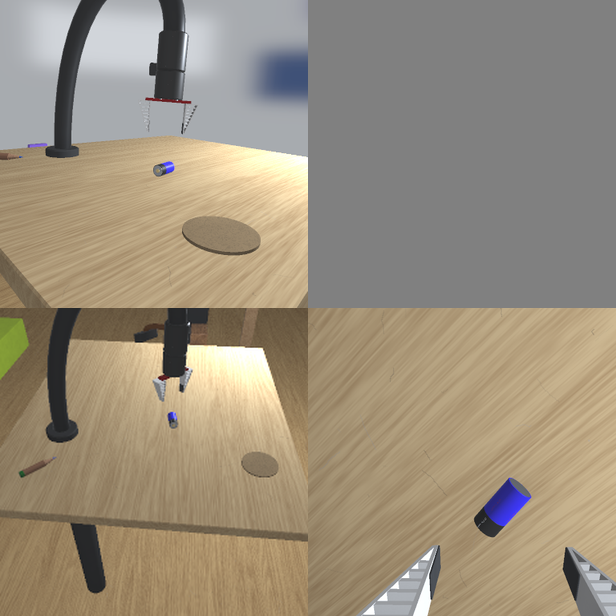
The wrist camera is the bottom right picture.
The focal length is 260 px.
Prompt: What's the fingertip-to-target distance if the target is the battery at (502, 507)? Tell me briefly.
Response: Estimated at 0.068m.

